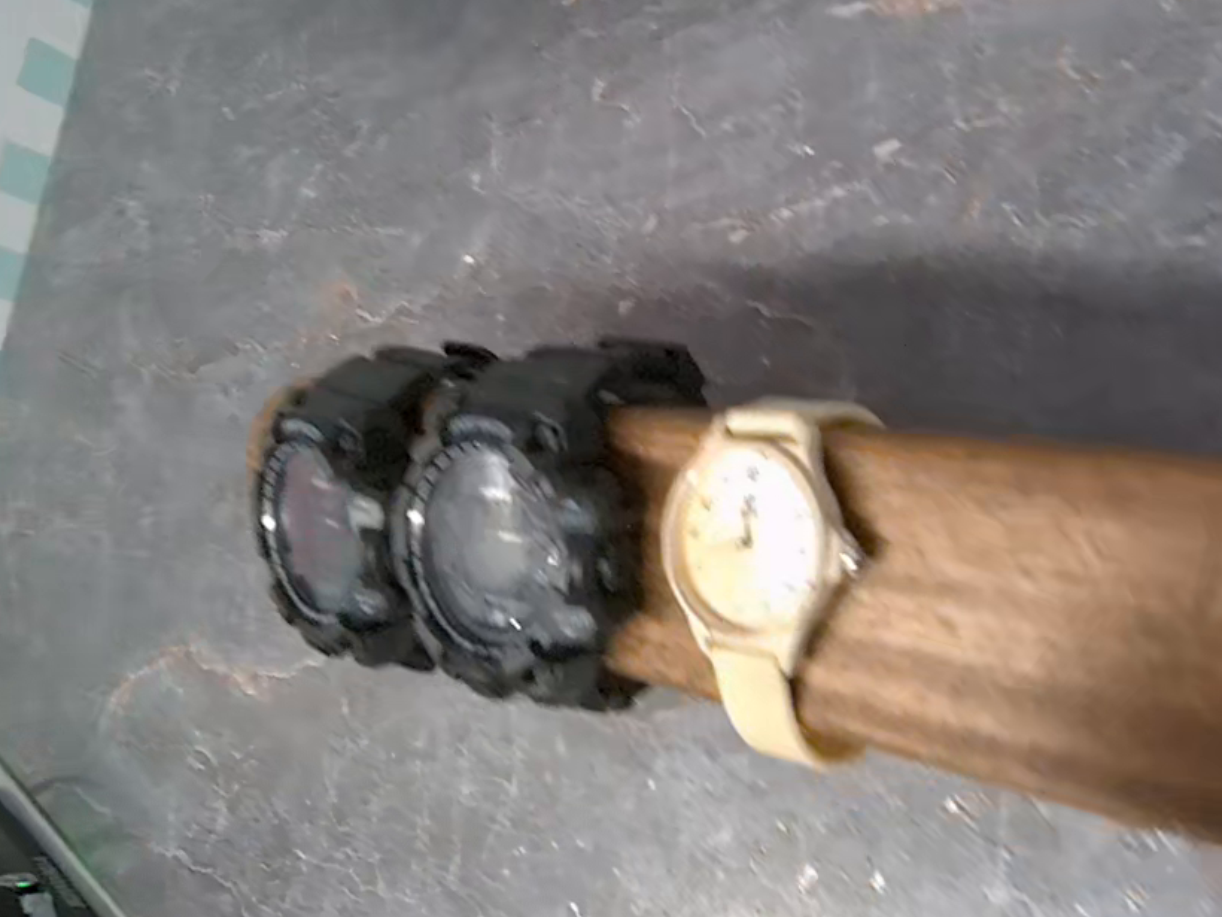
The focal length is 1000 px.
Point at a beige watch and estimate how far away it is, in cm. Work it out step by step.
Location: (753, 543)
Opposite edges: (742, 737), (775, 399)
Size in pixels = √((775 - 742)² + (737 - 399)²) = 340 px
True size ≈ 5.7 cm
Distance = focal length × true size / size in pixels = 1000 × 5.7 / 340 = 16.8 cm
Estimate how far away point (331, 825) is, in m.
0.361
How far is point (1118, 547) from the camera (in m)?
0.141
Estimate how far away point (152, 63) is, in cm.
51.8
